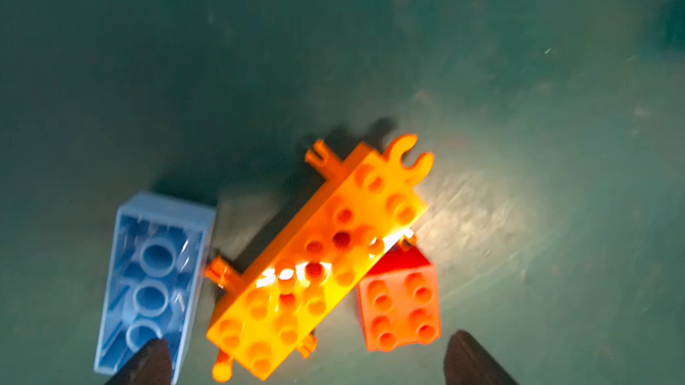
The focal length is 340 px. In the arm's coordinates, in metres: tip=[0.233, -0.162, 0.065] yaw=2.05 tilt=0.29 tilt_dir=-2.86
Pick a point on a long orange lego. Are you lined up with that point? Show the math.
Long orange lego: pixel (319, 258)
Going straight down, the gripper lands at: (292, 276)
Gap right in the image ≈ 0.010 m
Gap up in the image ≈ 0.007 m
Image right, in the arm's axes = (cos(yaw), sin(yaw)) = (cos(2.05), sin(2.05)) = (-0.461, 0.887)
Image up, in the arm's axes = (-sin(yaw), cos(yaw)) = (-0.887, -0.461)
Move = gap right × image right + gap up × image up = 0.010 × (-0.461, 0.887) + 0.007 × (-0.887, -0.461) = (-0.011, 0.006) m
New position = tip + move = (0.233, -0.162) + (-0.011, 0.006) = (0.222, -0.156) m
Length of the move = √((-0.011)² + 0.006²) = 0.013 m
Lined up (within 0.02 m)? 0.013 < 0.02, so yes
